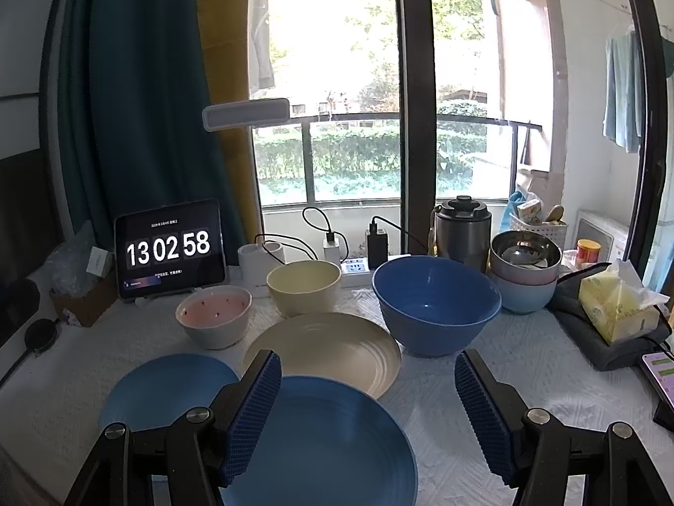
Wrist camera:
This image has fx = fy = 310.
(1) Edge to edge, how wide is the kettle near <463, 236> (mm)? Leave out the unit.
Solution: 95
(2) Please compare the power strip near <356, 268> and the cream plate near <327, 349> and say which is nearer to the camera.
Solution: cream plate
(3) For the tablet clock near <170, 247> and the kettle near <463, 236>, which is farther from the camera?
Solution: tablet clock
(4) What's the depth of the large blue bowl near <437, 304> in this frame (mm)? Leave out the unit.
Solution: 454
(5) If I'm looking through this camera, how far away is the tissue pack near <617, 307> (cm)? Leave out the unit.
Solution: 32.3
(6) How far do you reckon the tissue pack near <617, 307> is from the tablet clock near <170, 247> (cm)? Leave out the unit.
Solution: 77.5
